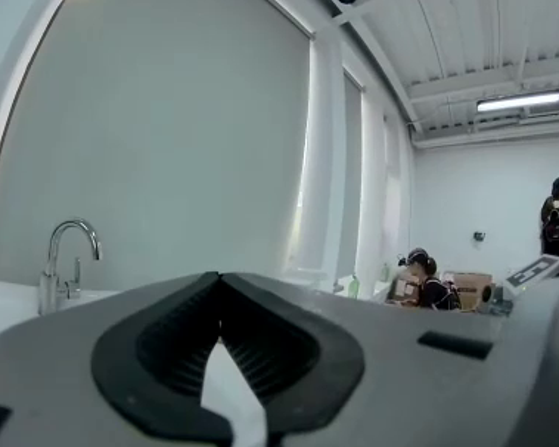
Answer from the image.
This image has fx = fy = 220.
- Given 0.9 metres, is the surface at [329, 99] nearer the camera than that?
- No.
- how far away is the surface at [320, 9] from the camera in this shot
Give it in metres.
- 1.309 metres.
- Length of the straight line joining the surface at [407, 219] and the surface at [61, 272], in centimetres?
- 384.1 centimetres.
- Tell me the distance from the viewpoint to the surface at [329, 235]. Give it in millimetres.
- 1468 millimetres.
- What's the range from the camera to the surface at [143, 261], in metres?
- 0.757 metres.
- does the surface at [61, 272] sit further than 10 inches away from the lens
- Yes.
